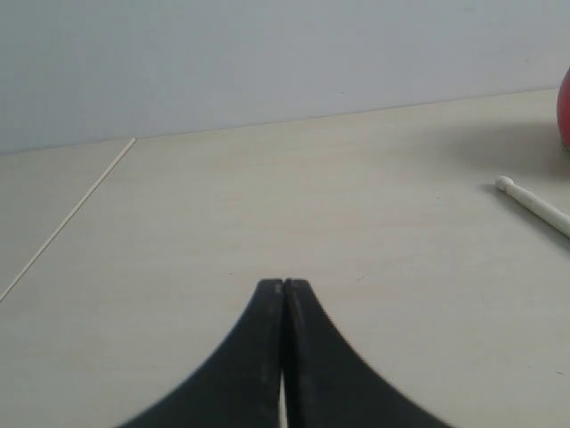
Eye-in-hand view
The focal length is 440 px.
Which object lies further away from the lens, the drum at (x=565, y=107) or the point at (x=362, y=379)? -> the drum at (x=565, y=107)
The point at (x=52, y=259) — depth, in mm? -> roughly 480mm
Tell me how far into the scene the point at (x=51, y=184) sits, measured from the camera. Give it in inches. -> roughly 25.1in
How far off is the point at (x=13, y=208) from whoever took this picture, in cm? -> roughly 59.4cm
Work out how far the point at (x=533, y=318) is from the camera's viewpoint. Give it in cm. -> roughly 31.8cm
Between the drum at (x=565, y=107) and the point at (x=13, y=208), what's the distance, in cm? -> roughly 67.6cm
